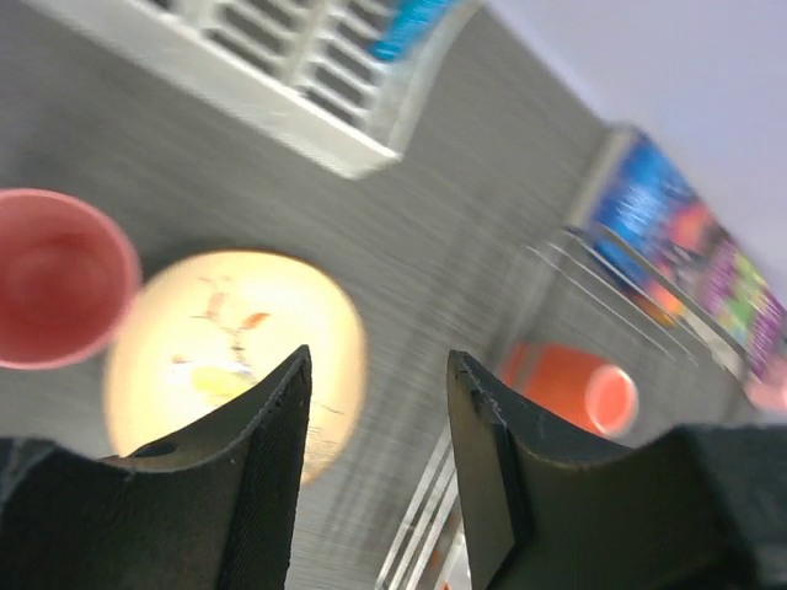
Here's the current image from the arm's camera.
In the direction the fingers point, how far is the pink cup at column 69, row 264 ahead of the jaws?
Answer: Looks like 12.3 cm.
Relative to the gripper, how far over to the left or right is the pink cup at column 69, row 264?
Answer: About 19.5 cm left.
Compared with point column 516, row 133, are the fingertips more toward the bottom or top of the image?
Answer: The fingertips are nearer the bottom of the image than point column 516, row 133.
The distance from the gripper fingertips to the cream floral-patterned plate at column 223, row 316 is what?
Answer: Looks like 26.4 cm.
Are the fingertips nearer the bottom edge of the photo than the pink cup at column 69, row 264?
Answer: Yes.
